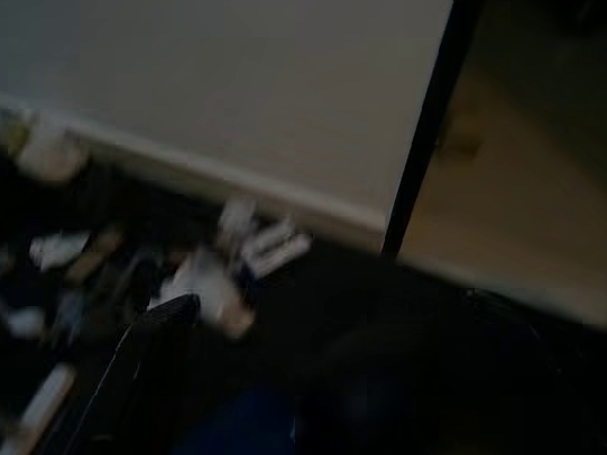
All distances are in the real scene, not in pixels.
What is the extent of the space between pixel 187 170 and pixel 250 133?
193 mm

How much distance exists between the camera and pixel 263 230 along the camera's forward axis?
0.883 meters

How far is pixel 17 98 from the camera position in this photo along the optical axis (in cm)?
95.1

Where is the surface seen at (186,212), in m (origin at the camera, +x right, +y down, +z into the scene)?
(-0.235, -0.030, 0.906)

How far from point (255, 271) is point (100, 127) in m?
0.445

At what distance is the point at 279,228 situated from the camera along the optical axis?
0.874m

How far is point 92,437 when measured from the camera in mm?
62

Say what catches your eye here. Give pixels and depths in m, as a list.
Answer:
- white scraps [217,275]: 0.766 m

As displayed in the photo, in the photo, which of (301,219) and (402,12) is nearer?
(402,12)

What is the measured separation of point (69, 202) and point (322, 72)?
23.58 inches

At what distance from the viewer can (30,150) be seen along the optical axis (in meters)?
0.882

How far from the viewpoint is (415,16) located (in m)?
0.511

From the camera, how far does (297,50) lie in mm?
605

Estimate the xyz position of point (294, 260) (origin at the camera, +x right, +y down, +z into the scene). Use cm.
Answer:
(-1.8, 6.3, 85.0)

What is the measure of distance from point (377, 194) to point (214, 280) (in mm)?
309

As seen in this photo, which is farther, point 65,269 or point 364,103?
point 65,269

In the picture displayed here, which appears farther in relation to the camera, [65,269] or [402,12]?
[65,269]

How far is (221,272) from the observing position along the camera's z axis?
30.40 inches
